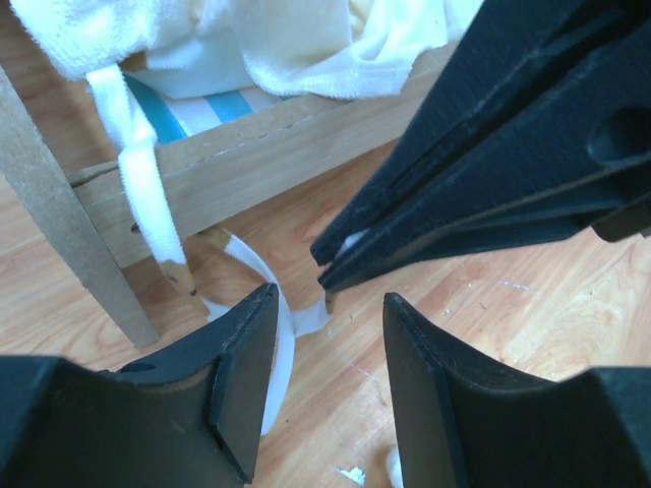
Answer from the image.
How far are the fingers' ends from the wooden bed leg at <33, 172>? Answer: Distance is 0.099 meters.
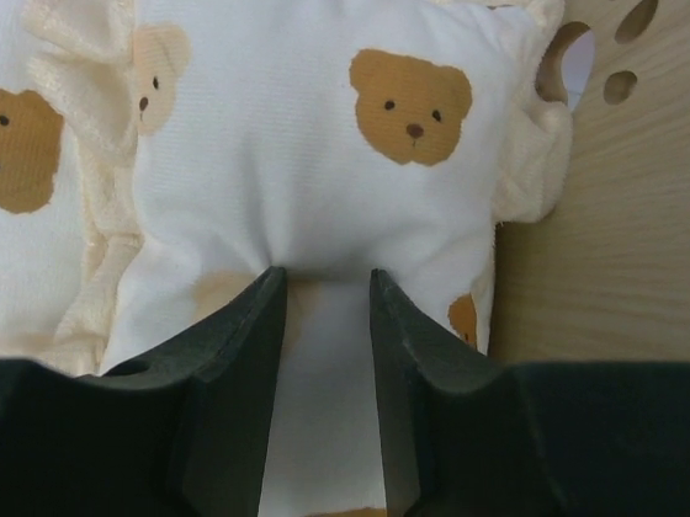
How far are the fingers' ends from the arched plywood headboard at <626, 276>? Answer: Distance is 0.095 meters.
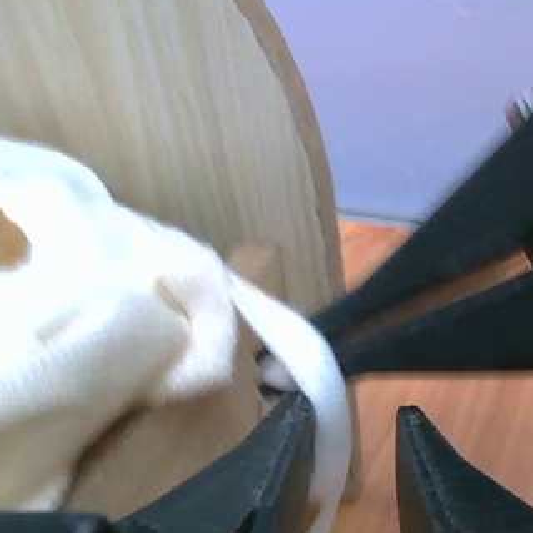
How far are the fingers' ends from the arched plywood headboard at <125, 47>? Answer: Distance is 0.118 meters.
